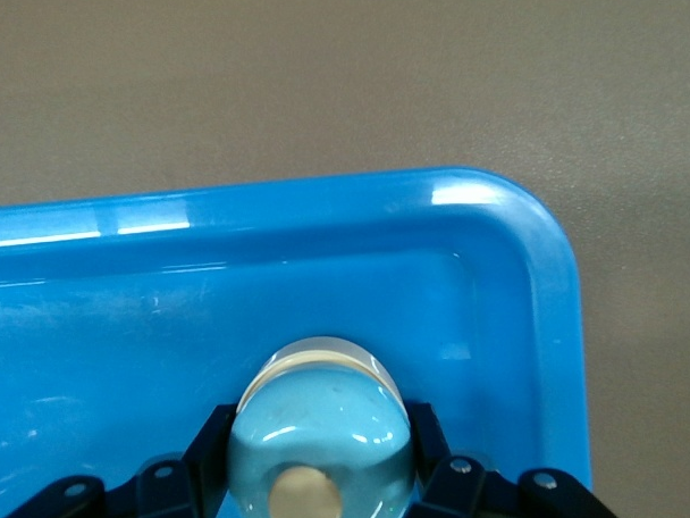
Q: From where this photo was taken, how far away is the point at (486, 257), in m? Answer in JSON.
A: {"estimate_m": 0.141}
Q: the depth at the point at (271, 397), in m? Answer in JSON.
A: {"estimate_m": 0.131}
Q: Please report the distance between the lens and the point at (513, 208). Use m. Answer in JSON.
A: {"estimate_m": 0.123}
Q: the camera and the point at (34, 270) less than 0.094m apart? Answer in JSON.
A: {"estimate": false}
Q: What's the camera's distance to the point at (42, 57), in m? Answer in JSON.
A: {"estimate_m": 0.162}
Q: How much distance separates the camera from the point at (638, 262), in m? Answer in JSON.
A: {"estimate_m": 0.153}
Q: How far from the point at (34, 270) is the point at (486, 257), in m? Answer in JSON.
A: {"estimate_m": 0.154}
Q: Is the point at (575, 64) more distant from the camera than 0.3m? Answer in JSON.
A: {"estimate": false}
